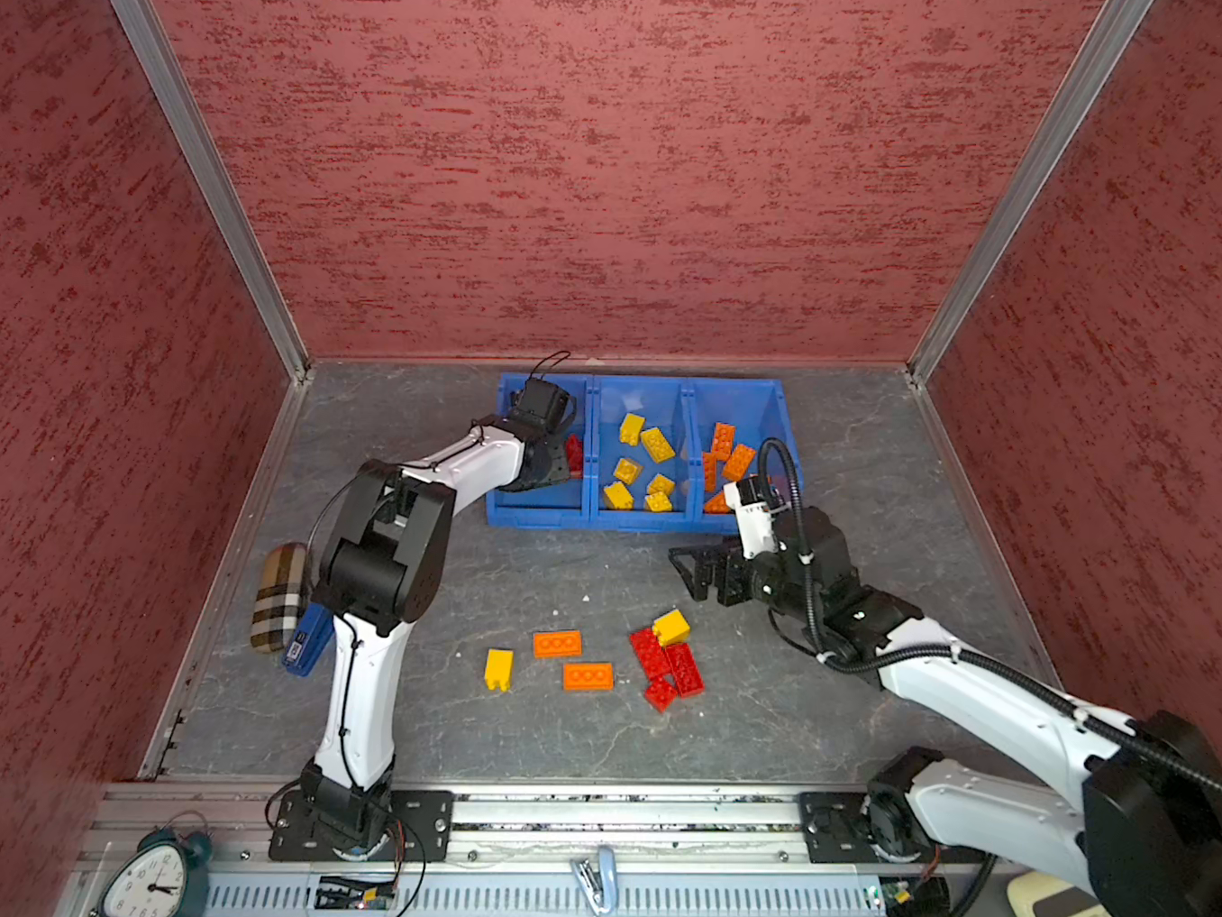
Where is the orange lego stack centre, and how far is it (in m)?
(575, 676), 0.868 m
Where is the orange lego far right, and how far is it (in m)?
(724, 433), 1.120 m
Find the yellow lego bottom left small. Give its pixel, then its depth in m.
(499, 665), 0.859 m
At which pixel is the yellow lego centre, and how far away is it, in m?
(671, 628), 0.892 m
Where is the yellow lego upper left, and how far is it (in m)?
(621, 499), 1.006 m
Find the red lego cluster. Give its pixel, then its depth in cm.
(670, 670), 86.4 cm
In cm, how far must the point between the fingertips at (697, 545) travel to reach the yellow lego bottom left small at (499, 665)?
30.5
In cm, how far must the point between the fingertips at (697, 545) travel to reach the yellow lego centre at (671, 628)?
12.9
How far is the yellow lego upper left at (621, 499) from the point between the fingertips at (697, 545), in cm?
18.4
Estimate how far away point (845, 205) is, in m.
1.01
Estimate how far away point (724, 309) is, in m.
1.17
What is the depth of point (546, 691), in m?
0.86
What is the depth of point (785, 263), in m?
1.09
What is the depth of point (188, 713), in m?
0.85
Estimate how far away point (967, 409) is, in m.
1.14
